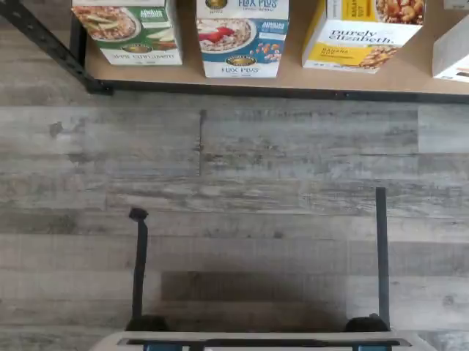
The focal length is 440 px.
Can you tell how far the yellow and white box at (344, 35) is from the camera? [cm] 63.7 cm
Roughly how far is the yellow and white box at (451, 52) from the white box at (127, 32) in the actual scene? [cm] 51.6 cm
